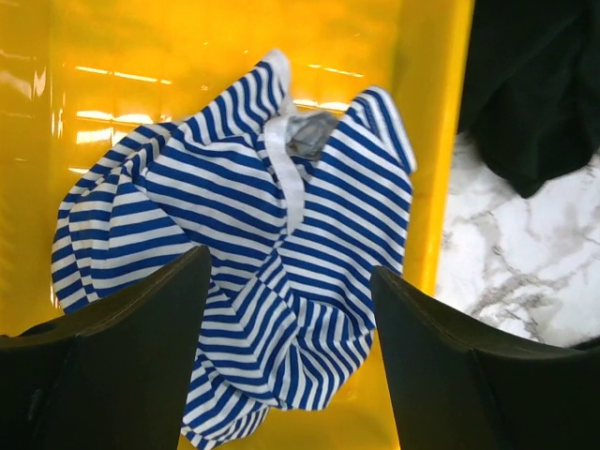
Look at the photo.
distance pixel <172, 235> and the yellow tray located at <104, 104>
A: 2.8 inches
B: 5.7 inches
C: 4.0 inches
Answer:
C
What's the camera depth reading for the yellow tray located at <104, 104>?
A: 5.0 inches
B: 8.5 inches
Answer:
B
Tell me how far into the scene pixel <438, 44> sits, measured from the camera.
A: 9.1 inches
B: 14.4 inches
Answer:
A
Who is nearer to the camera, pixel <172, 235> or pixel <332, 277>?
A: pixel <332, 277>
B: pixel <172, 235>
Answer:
B
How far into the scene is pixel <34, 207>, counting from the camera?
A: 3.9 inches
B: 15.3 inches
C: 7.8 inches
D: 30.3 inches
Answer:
C
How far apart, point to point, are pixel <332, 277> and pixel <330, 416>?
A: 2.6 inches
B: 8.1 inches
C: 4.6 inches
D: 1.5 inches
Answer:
C
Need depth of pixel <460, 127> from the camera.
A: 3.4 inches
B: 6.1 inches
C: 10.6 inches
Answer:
C
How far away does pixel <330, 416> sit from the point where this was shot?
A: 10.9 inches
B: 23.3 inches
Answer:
A
